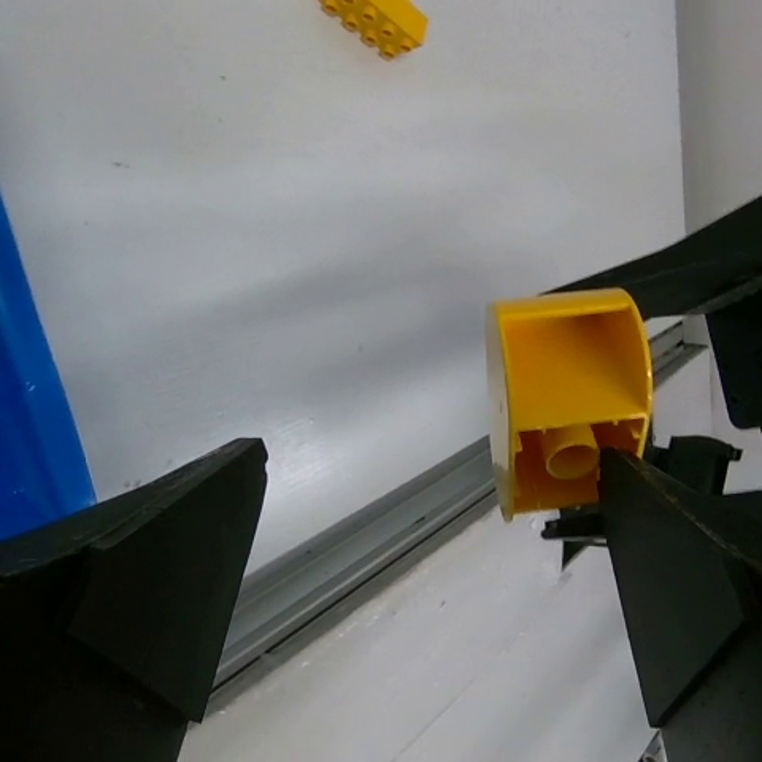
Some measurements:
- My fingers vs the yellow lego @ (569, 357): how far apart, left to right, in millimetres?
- Right: 32 millimetres.
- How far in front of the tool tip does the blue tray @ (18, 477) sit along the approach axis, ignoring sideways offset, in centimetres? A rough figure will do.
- 6 centimetres.
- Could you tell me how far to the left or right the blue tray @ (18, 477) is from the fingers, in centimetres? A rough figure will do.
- Left: 18 centimetres.
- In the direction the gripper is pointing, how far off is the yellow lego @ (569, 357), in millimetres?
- 12 millimetres.
